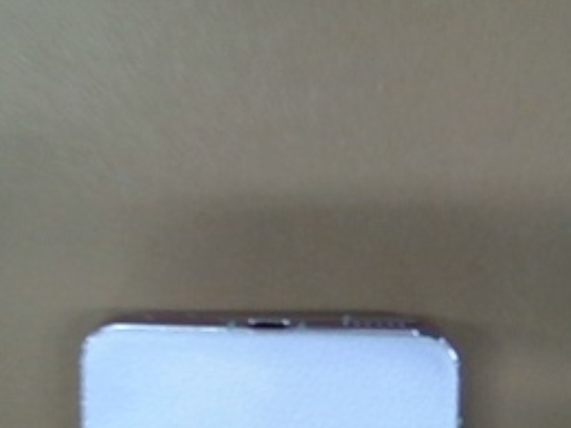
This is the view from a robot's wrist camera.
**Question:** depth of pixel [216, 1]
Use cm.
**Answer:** around 17.7 cm

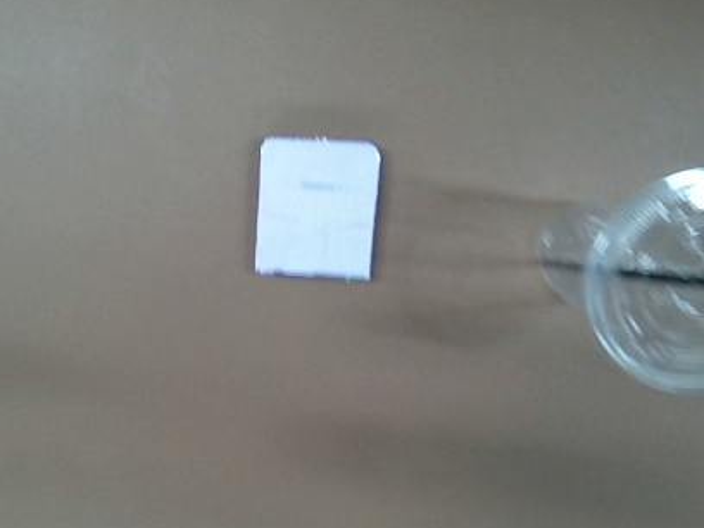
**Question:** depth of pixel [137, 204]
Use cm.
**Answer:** around 43.8 cm

